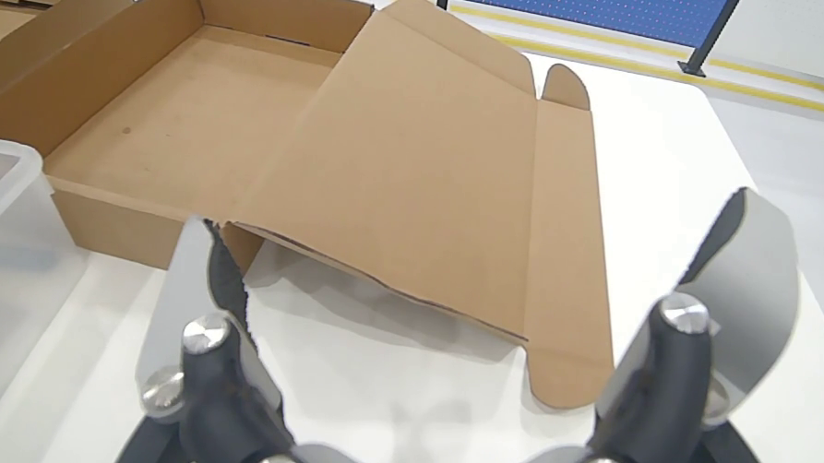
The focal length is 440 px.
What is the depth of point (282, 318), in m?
0.29
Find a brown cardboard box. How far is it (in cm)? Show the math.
Position in the image: (395, 144)
Edges: (54, 54), (601, 241)
Size in the image = √((601 − 54)² + (241 − 54)²) = 578 px
Real size ≈ 48.2 cm
Distance from the camera = focal length × real size ÷ size in the image = 440 × 48.2 ÷ 578 = 36.7 cm
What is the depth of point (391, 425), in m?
0.26
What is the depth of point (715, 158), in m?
0.49
